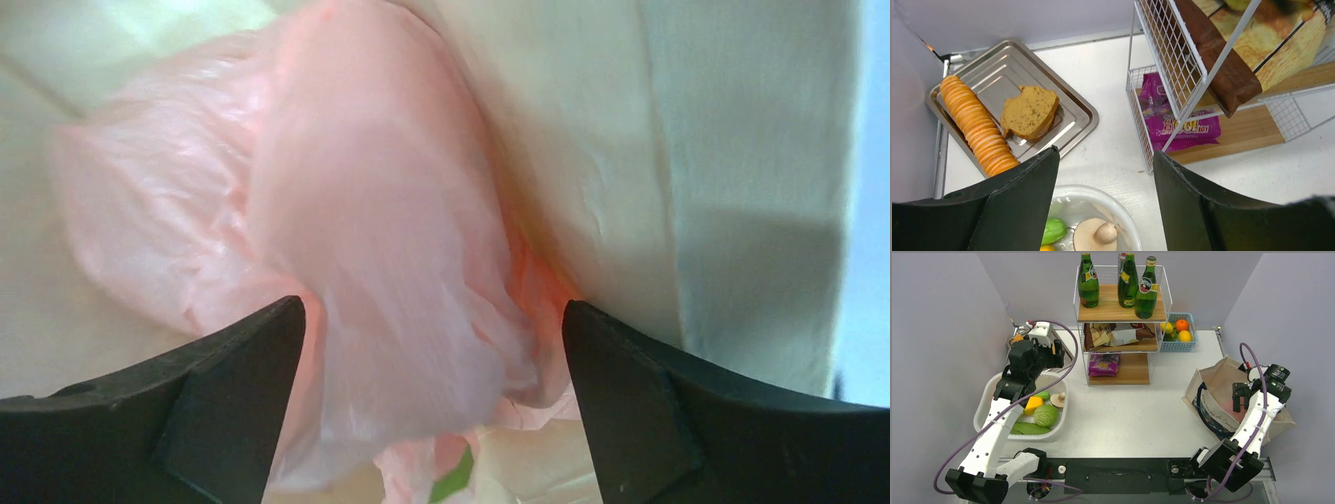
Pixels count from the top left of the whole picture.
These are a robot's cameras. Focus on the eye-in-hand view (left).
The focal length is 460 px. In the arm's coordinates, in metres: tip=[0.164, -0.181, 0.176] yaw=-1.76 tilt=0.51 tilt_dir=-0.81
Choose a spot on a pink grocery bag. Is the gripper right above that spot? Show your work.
Pink grocery bag: pixel (347, 231)
Spot straight below the gripper: (432, 306)
Offset right in the image ≈ -0.024 m
Offset up in the image ≈ 0.024 m
Image right, in the arm's axes = (cos(yaw), sin(yaw)) = (cos(-1.76), sin(-1.76)) = (-0.188, -0.982)
Image up, in the arm's axes = (-sin(yaw), cos(yaw)) = (0.982, -0.188)
Move = offset right × image right + offset up × image up = -0.024 × (-0.188, -0.982) + 0.024 × (0.982, -0.188) = (0.028, 0.019) m
Goal = tip + move = (0.164, -0.181) + (0.028, 0.019) = (0.192, -0.162) m
Length of the move = √(0.028² + 0.019²) = 0.034 m
Lined up (within 0.02 m)? 0.034 ≥ 0.02, so no
